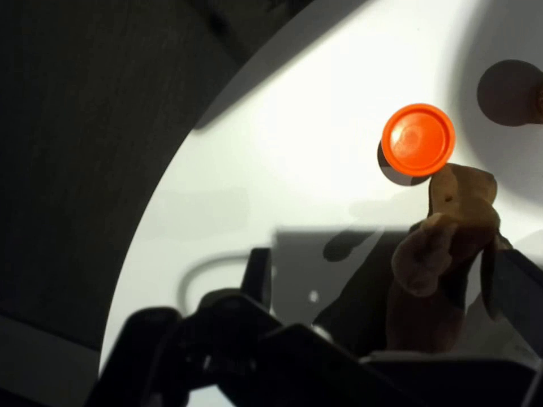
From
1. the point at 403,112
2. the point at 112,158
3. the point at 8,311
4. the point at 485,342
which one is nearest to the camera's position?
the point at 403,112

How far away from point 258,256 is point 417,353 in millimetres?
200

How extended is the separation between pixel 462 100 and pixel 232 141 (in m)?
0.198

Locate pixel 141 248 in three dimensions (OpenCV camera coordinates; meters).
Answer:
(-0.120, 0.042, 0.396)

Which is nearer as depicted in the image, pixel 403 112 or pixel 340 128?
pixel 403 112

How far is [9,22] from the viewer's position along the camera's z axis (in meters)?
1.246

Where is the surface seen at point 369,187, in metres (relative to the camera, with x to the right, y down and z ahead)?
(0.084, -0.013, 0.351)

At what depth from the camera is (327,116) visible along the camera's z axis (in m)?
0.353

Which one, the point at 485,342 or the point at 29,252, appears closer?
the point at 485,342

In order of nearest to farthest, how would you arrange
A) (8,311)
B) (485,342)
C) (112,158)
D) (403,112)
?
1. (403,112)
2. (485,342)
3. (112,158)
4. (8,311)

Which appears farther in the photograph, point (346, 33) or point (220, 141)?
point (220, 141)

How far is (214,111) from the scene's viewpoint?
37.2 centimetres

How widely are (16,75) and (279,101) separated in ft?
3.882

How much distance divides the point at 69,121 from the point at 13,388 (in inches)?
32.55

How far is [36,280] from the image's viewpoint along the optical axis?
128.0cm

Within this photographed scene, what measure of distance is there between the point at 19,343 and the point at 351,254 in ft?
4.298

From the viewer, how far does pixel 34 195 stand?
1.263m

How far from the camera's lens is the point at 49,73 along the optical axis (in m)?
1.231

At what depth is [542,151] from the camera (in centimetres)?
32.2

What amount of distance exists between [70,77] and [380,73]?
112.2cm

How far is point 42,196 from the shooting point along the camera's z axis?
125.8 centimetres

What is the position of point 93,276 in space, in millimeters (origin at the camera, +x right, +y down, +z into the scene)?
(-512, 213, 1249)

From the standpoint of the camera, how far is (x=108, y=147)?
3.983 feet
